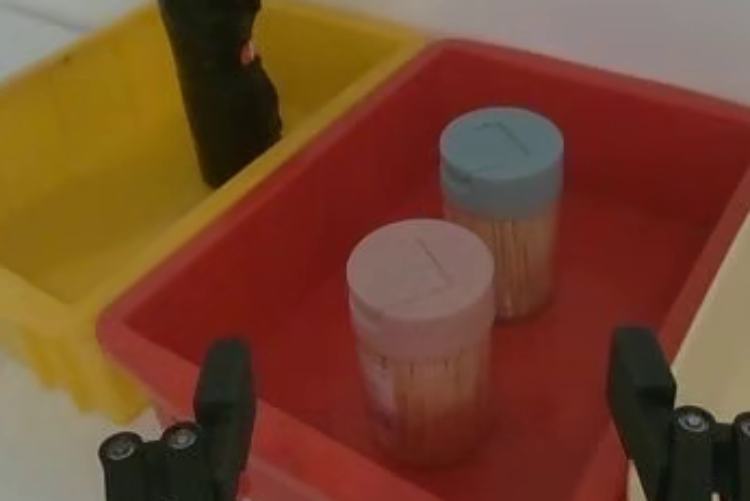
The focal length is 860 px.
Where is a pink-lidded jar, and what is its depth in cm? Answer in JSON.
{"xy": [417, 337], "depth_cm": 28.2}
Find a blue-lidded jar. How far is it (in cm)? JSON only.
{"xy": [503, 204], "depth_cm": 34.2}
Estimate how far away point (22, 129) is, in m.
0.46
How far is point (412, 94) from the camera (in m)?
0.44
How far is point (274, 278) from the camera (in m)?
0.37
